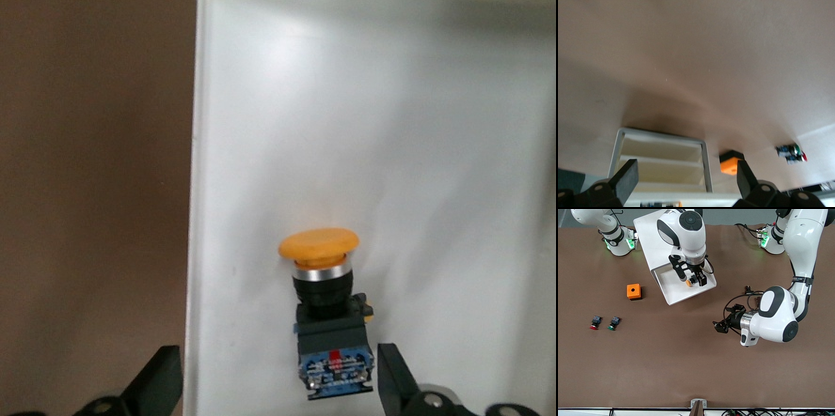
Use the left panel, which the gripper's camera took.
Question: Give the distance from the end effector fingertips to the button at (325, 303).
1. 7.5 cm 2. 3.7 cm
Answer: 2

